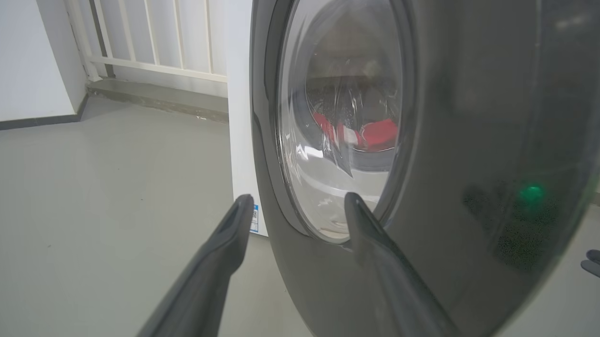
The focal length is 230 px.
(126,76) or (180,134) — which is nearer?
(180,134)

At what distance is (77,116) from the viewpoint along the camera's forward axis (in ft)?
4.30

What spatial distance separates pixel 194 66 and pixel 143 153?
63.4cm

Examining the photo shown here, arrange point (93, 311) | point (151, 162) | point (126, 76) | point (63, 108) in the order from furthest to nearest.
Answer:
point (126, 76)
point (63, 108)
point (151, 162)
point (93, 311)

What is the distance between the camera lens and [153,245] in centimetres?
66.7

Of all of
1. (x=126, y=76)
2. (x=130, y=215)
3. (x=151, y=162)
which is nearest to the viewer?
(x=130, y=215)

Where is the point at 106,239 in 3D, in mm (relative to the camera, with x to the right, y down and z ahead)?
(-582, 212, 665)

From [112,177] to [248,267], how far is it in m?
0.72

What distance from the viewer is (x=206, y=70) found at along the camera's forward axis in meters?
1.41

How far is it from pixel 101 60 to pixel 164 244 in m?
1.45

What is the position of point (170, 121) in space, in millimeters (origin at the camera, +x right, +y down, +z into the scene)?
(-798, -287, 1430)

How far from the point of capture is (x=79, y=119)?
133.8 cm

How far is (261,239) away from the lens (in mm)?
724

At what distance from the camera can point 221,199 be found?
0.87m

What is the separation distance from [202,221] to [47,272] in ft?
1.33

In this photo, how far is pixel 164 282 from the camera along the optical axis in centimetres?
56.8

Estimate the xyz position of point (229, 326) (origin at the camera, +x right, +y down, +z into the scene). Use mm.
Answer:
(-160, 361, 502)

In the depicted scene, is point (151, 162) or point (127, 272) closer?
point (127, 272)

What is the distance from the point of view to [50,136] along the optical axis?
1160 millimetres

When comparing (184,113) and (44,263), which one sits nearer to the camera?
(44,263)

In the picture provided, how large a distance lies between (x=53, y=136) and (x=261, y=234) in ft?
4.35

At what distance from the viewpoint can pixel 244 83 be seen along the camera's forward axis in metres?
0.48

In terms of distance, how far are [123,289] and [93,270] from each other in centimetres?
11.5
